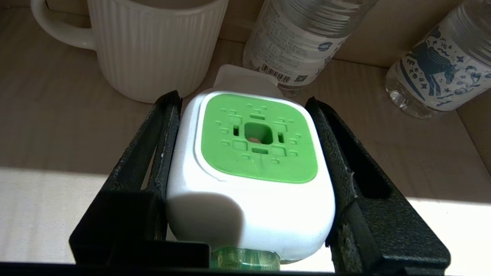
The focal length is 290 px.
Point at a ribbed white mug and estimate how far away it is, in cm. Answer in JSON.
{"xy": [155, 34], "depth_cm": 17.5}
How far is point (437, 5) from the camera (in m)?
0.255
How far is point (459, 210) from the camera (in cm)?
25.5
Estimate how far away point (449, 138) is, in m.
0.295
